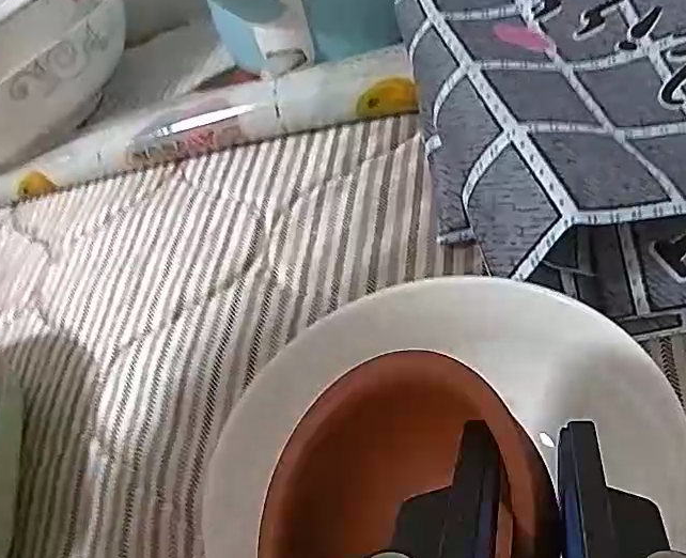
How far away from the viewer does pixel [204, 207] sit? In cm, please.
Roughly 34.1 cm.
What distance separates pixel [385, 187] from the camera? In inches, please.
11.9 in from the camera.
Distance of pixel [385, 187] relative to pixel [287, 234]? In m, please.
0.050 m or so.
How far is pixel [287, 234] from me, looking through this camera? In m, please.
The depth is 0.306 m.
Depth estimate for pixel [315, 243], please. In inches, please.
Depth: 11.6 in.
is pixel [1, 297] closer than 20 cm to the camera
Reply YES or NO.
NO
